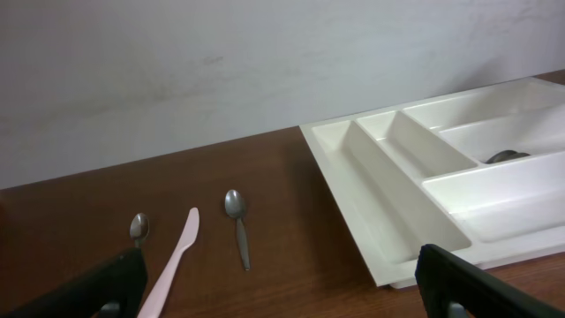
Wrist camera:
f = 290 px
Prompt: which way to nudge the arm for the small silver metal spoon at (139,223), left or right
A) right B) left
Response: B) left

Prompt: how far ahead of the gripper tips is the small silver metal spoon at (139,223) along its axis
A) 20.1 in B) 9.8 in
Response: B) 9.8 in

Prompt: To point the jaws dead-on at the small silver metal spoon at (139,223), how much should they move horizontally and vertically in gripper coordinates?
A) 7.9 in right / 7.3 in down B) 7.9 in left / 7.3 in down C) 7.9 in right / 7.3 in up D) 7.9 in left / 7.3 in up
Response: B) 7.9 in left / 7.3 in down

